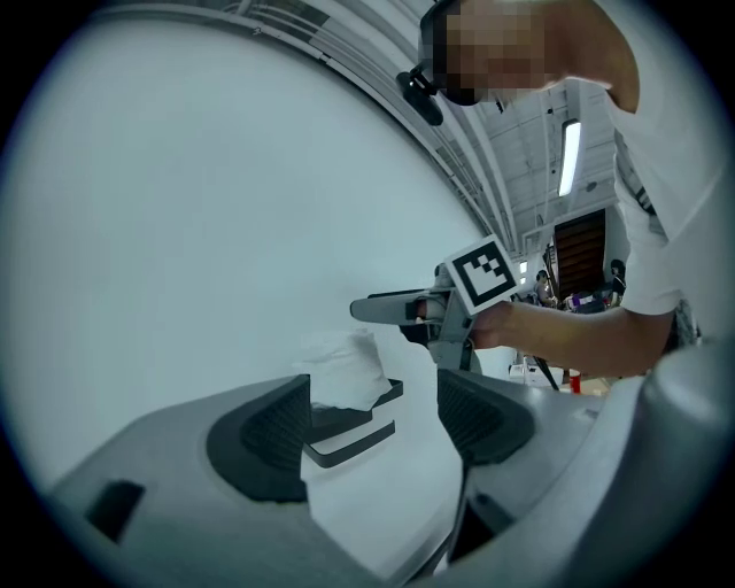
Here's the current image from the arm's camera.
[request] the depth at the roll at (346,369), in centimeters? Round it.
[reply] 22
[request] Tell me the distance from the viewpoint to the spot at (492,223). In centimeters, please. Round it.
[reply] 206
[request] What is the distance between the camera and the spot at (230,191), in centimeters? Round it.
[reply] 22
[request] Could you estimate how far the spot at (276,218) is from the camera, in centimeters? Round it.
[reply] 28
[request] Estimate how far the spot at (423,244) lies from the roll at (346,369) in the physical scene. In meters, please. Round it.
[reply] 0.57
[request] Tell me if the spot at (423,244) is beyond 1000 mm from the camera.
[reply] No.
